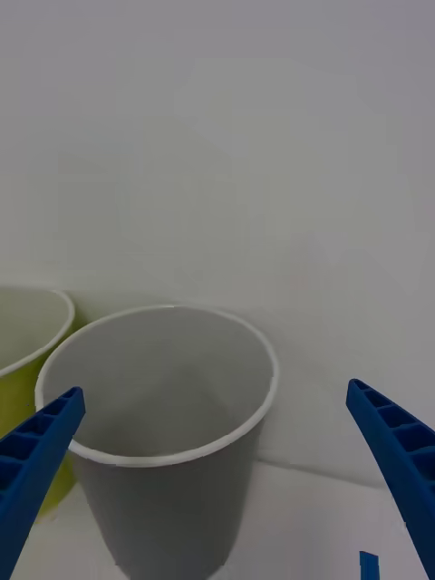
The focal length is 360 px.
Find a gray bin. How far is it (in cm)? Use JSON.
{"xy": [167, 471], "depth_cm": 23.7}
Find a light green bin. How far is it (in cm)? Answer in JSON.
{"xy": [22, 362], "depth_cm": 31.7}
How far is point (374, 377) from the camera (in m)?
0.39
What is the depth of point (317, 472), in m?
0.48
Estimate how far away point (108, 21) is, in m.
0.31
